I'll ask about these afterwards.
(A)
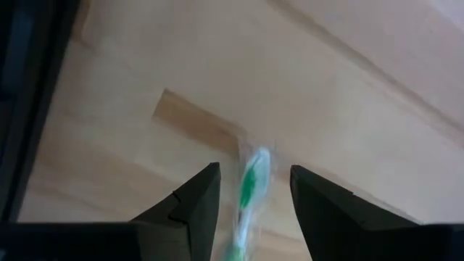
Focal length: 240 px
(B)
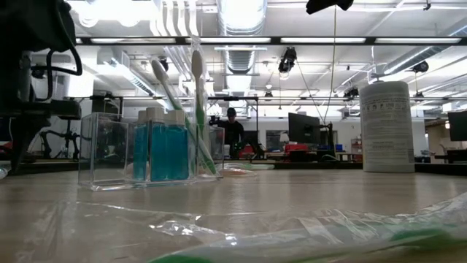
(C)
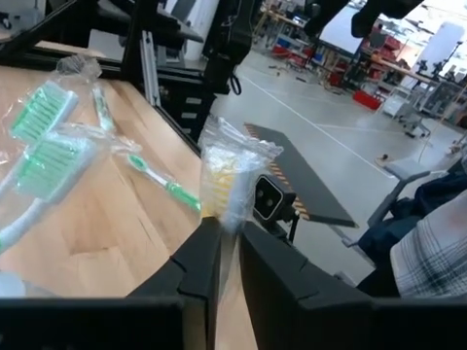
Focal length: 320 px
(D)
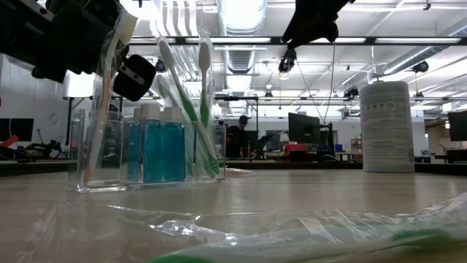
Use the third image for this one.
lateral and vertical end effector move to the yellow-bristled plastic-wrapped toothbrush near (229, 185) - 0.0 cm to the left, 1.6 cm up
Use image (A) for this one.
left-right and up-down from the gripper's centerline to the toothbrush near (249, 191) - 0.1 cm to the left, 2.0 cm down
